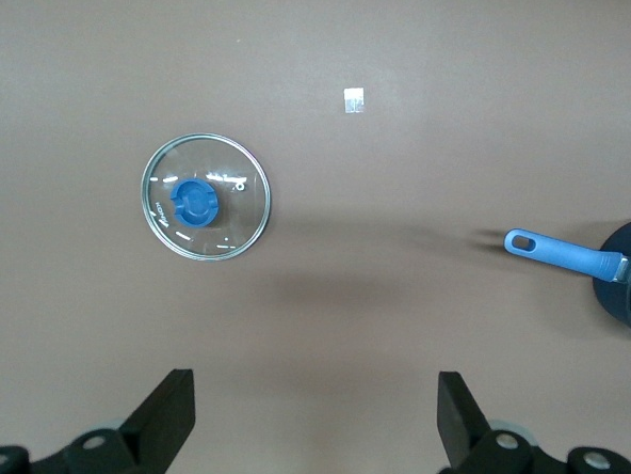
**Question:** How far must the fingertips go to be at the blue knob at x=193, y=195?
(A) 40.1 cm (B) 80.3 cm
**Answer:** A

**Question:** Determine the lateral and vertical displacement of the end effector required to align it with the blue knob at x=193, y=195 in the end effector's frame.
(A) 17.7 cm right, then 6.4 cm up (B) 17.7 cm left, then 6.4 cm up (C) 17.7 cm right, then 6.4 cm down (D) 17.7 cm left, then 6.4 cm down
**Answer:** B

